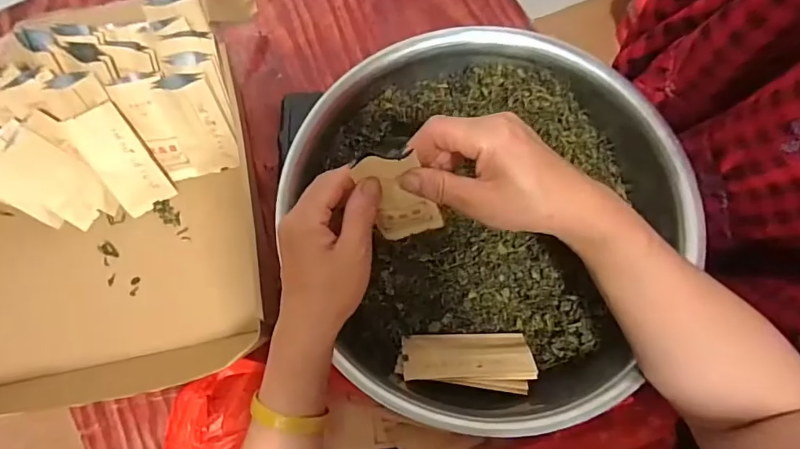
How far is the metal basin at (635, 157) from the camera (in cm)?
43.9
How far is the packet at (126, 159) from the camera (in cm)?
46.6
